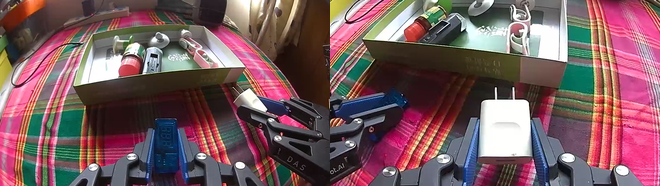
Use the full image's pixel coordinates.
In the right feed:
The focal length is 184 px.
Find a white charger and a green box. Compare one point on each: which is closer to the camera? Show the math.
White charger: at (504, 132), depth ≈ 10.6 cm
Green box: at (445, 56), depth ≈ 16.6 cm
Compare the depths: 10.6 < 16.6
Answer: white charger
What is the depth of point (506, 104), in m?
0.118
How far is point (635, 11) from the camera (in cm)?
26.8
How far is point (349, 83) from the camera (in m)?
0.186
